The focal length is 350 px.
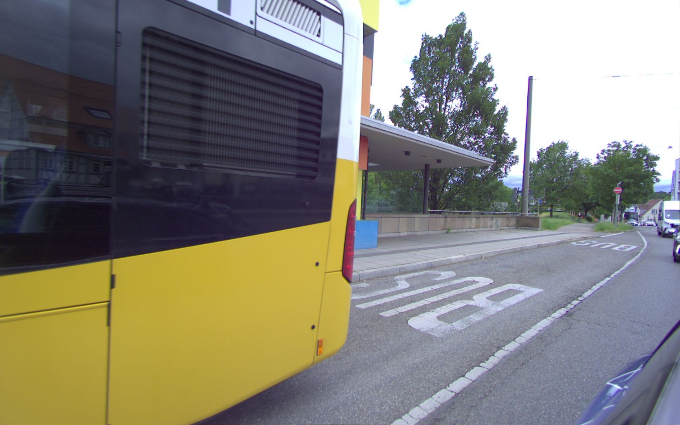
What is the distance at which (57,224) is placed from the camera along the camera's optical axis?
1.52 meters

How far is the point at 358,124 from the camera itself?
8.72 feet

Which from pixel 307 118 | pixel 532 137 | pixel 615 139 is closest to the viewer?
pixel 307 118

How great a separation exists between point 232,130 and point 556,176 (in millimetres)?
66276

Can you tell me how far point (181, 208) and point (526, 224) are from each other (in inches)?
1049

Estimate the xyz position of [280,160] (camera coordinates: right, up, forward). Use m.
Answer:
(-0.35, 0.30, 2.25)

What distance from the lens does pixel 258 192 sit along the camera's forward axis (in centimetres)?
204

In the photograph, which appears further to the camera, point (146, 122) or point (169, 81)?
point (169, 81)

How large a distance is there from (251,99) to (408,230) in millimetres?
13527

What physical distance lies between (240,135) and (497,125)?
968 inches

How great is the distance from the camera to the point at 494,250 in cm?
1098

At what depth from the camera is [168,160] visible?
184 cm

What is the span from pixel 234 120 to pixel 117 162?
682 millimetres

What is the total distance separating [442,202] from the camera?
27.9m

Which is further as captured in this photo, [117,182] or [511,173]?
[511,173]

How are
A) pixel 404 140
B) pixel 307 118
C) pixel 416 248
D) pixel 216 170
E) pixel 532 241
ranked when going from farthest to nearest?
1. pixel 532 241
2. pixel 404 140
3. pixel 416 248
4. pixel 307 118
5. pixel 216 170

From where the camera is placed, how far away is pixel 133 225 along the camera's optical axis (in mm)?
1595

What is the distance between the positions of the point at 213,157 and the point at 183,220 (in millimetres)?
400

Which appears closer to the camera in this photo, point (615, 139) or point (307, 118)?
point (307, 118)

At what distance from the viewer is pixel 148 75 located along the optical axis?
175 cm

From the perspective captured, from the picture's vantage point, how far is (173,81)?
1837 millimetres

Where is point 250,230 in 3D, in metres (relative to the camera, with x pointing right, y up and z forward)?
(-0.48, -0.12, 1.98)

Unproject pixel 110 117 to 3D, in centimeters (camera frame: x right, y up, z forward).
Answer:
(-95, 37, 148)
